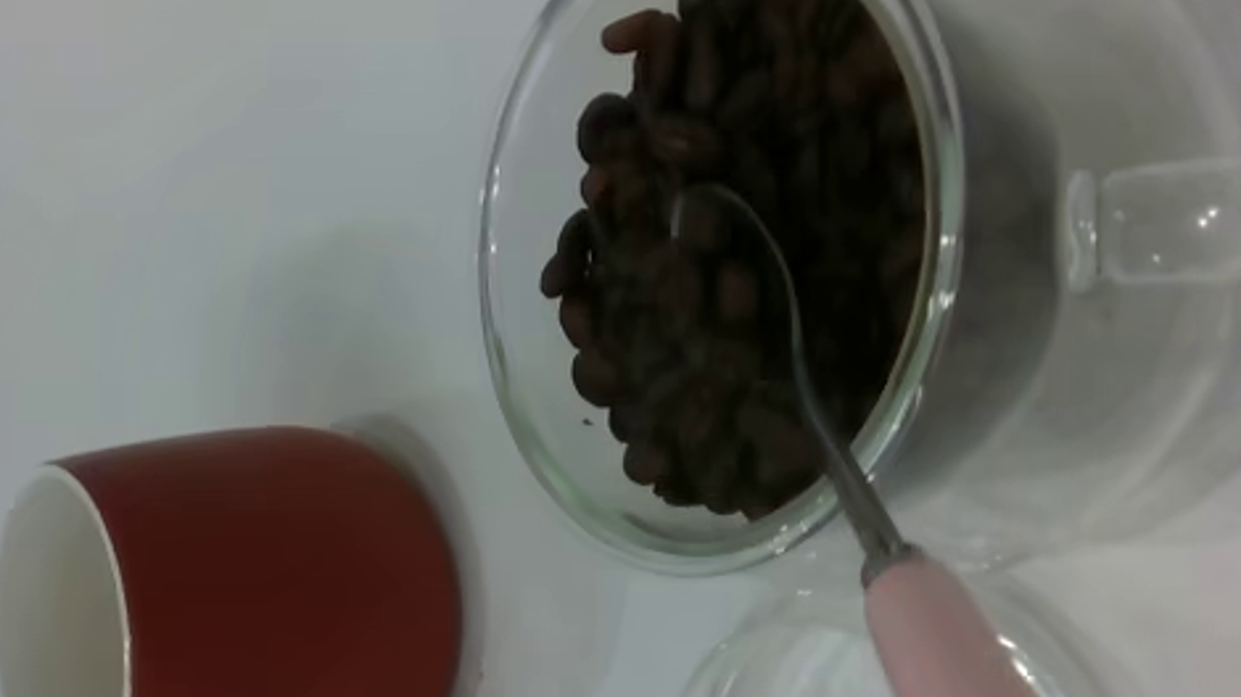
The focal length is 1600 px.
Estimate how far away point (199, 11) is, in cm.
47.6
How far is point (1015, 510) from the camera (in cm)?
26.7
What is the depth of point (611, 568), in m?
0.345
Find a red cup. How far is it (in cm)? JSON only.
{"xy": [228, 605], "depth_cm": 34.4}
